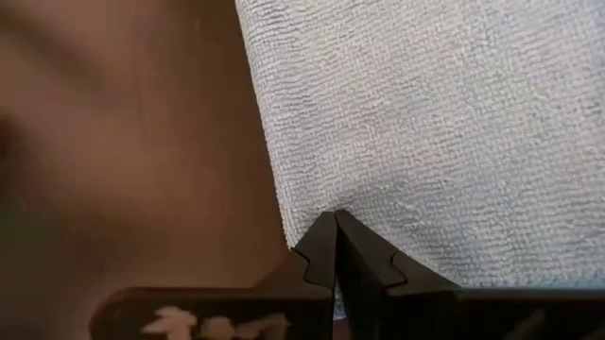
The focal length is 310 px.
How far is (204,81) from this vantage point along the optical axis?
0.401ft

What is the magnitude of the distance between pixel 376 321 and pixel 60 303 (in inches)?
6.48

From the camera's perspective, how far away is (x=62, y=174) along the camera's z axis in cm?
14.8

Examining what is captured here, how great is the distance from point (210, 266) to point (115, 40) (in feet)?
0.355

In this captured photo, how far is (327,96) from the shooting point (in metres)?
0.121

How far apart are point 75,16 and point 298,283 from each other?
16.7 cm

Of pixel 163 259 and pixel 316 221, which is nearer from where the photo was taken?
pixel 316 221

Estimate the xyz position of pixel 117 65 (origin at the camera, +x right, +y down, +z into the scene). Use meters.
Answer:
(-0.083, -0.047, 0.135)

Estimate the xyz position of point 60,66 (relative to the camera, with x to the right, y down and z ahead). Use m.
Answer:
(-0.119, -0.052, 0.148)

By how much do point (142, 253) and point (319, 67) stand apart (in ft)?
0.358

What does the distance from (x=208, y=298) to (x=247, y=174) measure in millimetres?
86

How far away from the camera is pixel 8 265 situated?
16.1 cm

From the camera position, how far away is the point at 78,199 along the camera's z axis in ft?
0.475

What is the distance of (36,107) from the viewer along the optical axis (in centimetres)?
15.4

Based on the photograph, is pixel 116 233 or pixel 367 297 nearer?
pixel 367 297

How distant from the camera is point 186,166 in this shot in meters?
0.125

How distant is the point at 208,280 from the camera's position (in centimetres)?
12.2

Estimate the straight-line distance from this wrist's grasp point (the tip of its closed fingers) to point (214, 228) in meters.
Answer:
0.048

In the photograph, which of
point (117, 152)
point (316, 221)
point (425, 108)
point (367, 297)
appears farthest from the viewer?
point (117, 152)

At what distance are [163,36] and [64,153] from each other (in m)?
0.078

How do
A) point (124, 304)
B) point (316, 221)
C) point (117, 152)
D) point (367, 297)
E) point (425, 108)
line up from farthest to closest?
point (117, 152) → point (425, 108) → point (316, 221) → point (367, 297) → point (124, 304)

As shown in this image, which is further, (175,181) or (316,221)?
(175,181)

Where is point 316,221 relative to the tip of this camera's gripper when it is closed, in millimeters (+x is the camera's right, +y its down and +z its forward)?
(-7, -3, -14)

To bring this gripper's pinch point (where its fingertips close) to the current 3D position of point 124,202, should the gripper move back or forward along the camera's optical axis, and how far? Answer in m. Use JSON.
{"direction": "forward", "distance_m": 0.026}

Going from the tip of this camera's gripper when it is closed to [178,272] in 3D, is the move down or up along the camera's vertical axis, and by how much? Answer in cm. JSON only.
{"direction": "down", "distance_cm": 2.3}

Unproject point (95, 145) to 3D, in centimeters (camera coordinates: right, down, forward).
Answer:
(-9.7, -1.2, 14.1)

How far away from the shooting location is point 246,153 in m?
0.120
